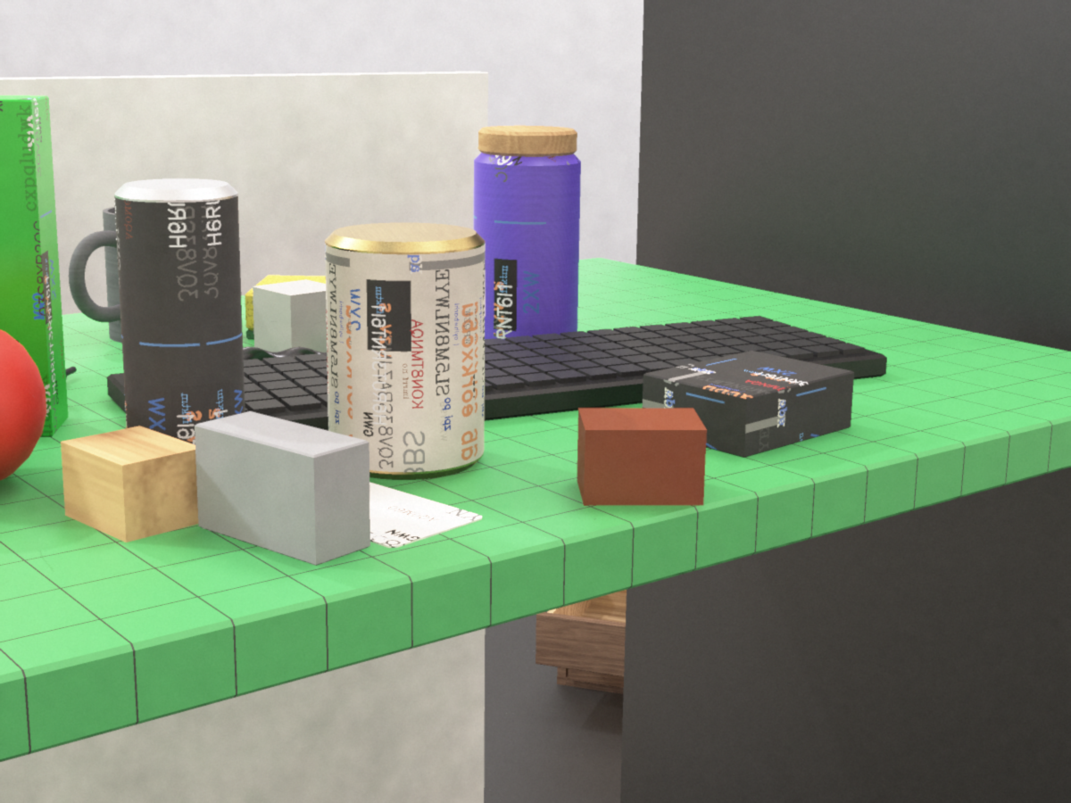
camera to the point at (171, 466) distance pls 63.5 centimeters.
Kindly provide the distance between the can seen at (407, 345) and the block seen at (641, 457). 11.6 centimeters.
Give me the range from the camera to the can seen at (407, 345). 69.5 centimeters.
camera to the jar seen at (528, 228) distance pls 96.3 centimeters.
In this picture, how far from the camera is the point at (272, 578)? 58.8 centimeters.
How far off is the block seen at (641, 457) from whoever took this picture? 67.6 centimeters.
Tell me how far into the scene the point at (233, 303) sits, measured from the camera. 68.8 centimeters.
